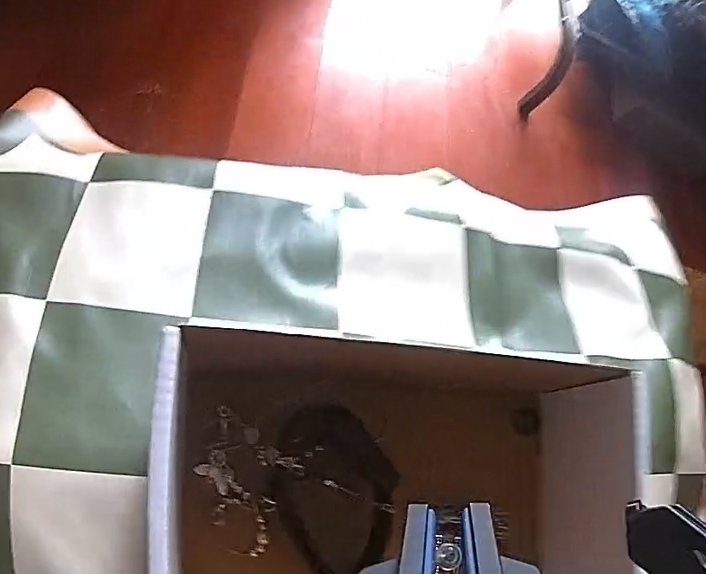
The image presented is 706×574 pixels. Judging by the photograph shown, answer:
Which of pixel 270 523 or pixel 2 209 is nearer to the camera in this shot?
pixel 270 523

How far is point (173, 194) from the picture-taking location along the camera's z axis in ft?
0.92

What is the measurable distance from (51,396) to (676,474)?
1.182 feet

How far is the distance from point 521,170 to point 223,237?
781 mm

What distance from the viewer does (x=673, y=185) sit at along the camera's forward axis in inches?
42.34

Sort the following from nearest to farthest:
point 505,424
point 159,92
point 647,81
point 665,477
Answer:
1. point 505,424
2. point 665,477
3. point 159,92
4. point 647,81

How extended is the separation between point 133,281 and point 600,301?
0.28 meters

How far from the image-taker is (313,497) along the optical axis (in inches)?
8.19

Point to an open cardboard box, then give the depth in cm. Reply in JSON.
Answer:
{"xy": [406, 358], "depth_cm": 18.3}

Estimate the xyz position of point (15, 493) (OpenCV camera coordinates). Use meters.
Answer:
(-0.147, 0.077, 0.178)

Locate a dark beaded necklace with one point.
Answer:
[336, 475]

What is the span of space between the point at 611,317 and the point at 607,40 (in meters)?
0.85

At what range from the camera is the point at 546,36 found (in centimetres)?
109.4

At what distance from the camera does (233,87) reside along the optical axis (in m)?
0.82

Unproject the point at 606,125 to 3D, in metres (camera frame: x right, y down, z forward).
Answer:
(0.543, -0.382, 1.057)

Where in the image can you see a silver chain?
(233, 475)

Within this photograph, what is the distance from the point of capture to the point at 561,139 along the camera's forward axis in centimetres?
99.5

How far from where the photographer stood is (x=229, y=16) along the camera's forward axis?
2.839 ft

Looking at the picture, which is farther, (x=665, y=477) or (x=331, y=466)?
(x=665, y=477)

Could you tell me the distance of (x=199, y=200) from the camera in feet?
0.93
